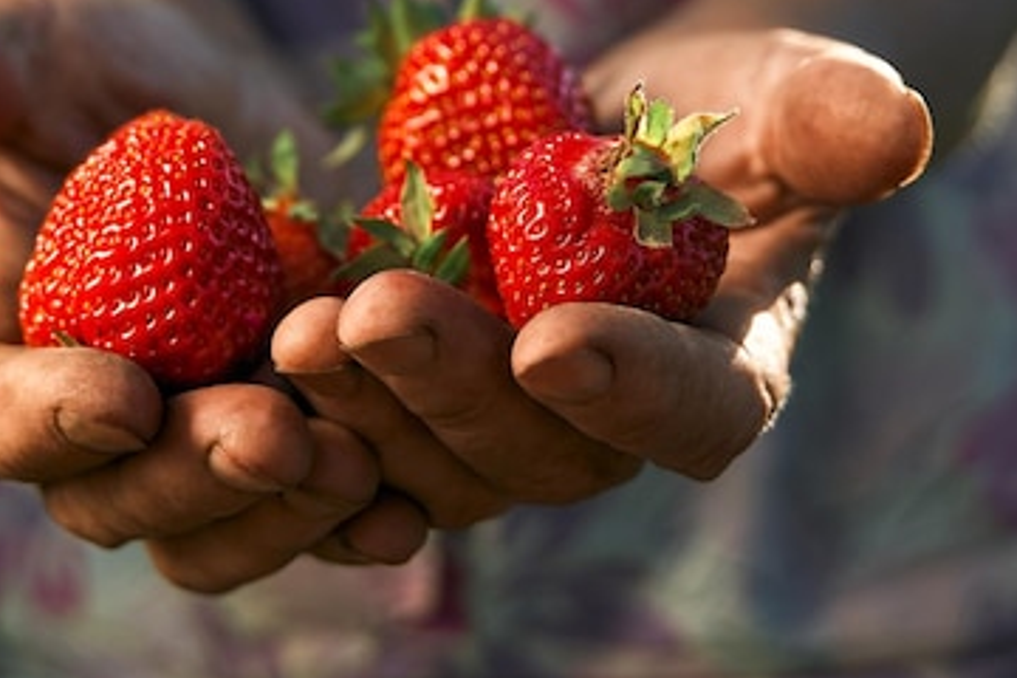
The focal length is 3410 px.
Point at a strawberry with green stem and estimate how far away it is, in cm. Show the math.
Pixel: (156, 255)
Endpoints: (145, 368), (170, 114)
Size in the image = sqrt((170 - 145)^2 + (368 - 114)^2) = 255 px
Physical size ≈ 4.0 cm
Depth = focal length * physical size / size in the image = 3410 * 4.0 / 255 = 53.5 cm
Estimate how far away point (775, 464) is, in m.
0.627
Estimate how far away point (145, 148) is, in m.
0.543
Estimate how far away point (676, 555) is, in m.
0.623
